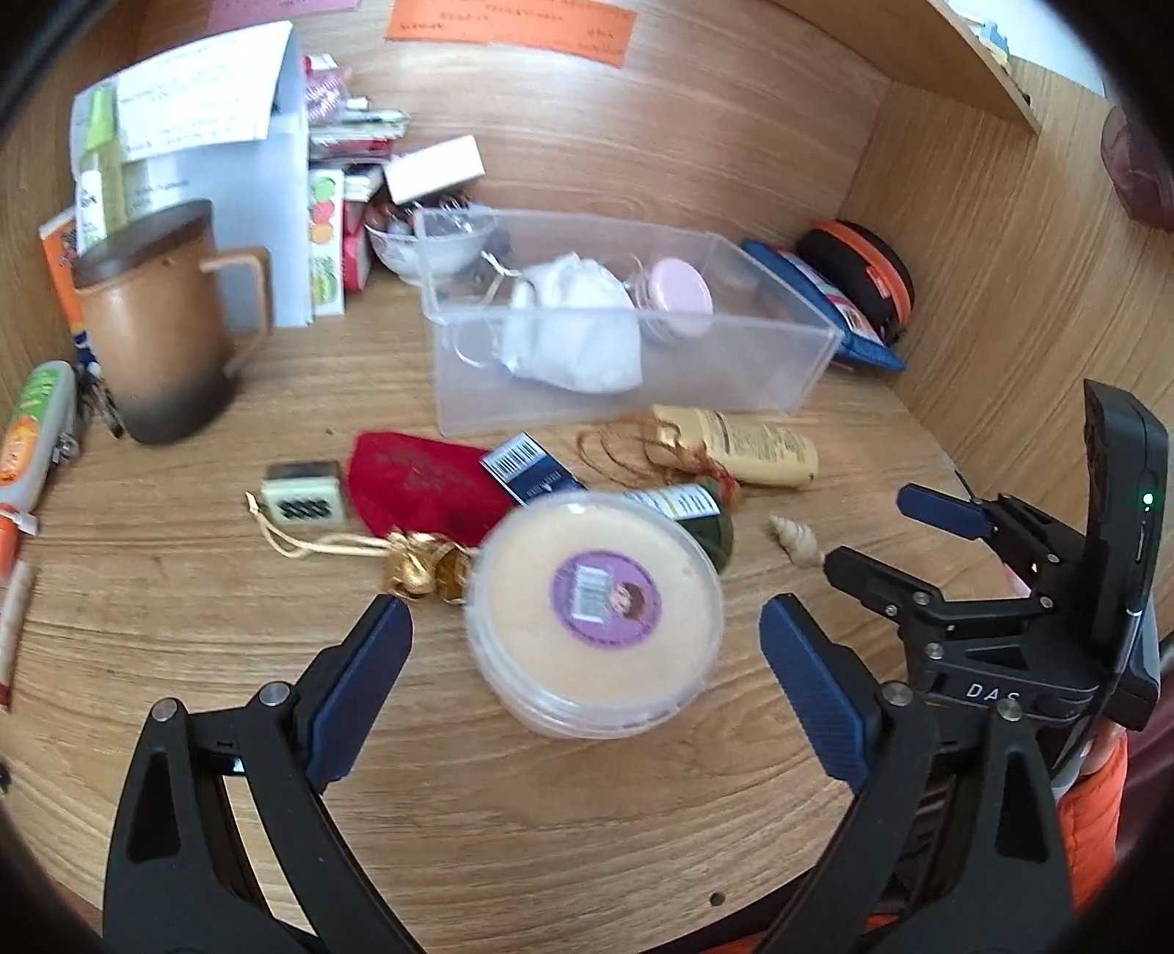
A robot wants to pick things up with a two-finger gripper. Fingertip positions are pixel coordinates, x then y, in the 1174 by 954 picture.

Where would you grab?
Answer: [[456, 570], [705, 703]]

